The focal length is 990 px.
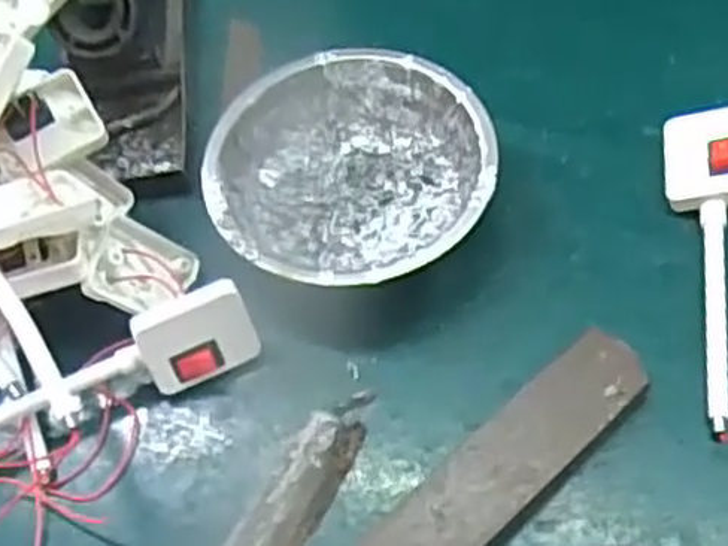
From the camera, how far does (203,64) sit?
517mm

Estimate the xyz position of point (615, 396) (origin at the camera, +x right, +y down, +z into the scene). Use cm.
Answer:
(10.0, 4.9, 39.3)

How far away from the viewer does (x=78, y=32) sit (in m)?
0.476

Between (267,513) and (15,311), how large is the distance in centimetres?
19.8

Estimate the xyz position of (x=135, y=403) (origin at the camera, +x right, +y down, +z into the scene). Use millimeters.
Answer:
(-98, 56, 428)

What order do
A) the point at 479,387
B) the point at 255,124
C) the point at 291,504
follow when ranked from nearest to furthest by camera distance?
the point at 291,504 < the point at 479,387 < the point at 255,124

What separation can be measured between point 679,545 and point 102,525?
228 millimetres

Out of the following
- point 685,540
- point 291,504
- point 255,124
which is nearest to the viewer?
point 291,504

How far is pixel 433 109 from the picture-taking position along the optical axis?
0.465 m

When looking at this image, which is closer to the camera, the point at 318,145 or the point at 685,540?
the point at 685,540

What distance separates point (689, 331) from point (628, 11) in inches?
7.55

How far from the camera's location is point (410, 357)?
0.431 metres

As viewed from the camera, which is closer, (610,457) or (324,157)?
(610,457)

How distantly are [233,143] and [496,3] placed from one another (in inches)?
6.71

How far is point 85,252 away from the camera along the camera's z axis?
424 millimetres

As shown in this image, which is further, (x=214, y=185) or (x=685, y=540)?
(x=214, y=185)

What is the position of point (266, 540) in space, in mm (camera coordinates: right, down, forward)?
(-23, 64, 237)

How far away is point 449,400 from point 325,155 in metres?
0.139

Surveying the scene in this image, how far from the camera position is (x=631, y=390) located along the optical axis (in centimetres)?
39.5

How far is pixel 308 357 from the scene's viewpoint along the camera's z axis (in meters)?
0.433

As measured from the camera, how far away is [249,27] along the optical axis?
21.00 inches

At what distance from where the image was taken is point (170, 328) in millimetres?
413

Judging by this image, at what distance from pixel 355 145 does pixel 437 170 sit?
0.043m
